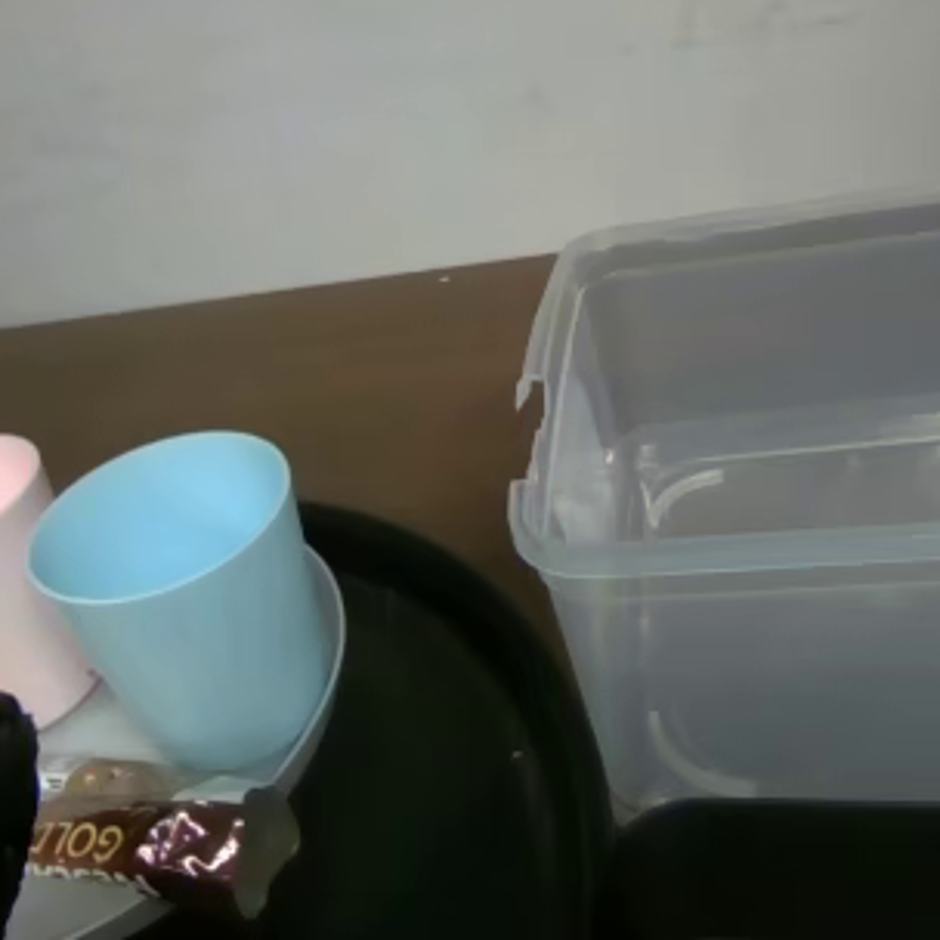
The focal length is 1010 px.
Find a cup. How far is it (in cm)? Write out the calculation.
Position in the image: (239, 694)
Edge pixels: (142, 448), (219, 767)
Apparent size = sqrt((219 - 142)^2 + (767 - 448)^2) = 328 px
Actual size: about 9.8 cm
Depth = focal length * actual size / apparent size = 1010 * 9.8 / 328 = 30.2 cm
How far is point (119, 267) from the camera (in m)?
0.673
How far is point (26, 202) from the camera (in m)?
0.656
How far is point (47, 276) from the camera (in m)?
0.682
